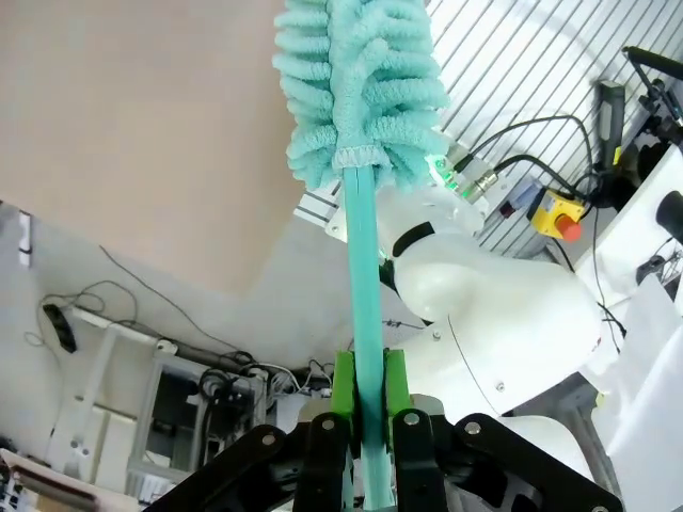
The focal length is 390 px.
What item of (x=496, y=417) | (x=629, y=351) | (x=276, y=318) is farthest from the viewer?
(x=276, y=318)

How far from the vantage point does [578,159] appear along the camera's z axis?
60.8 cm

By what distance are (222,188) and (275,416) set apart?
1.733m

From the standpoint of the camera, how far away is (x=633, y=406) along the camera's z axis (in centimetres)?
59.7

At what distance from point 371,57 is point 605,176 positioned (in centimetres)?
70.2

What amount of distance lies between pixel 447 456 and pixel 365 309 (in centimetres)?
5.5

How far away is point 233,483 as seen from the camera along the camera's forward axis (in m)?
0.085

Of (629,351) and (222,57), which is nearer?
(222,57)

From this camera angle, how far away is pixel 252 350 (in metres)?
1.901

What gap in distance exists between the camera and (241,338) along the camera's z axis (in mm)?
1840

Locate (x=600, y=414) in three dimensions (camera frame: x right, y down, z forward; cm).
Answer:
(63.1, 37.6, 76.2)

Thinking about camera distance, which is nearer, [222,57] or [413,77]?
[413,77]

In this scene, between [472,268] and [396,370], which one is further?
[472,268]

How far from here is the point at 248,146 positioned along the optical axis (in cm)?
40.4

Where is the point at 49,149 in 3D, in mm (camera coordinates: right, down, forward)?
(-360, -138, 359)

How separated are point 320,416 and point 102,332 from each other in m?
2.102

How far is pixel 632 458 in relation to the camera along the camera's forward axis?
0.673 m

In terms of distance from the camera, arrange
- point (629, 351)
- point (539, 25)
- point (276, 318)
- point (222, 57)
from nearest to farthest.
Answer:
point (222, 57) → point (539, 25) → point (629, 351) → point (276, 318)

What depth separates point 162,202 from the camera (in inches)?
16.90

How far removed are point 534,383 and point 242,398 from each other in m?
1.739

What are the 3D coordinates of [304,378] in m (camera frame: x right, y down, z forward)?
(-0.224, 0.633, 2.061)

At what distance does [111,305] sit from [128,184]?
155.3 centimetres

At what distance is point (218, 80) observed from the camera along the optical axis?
354 mm
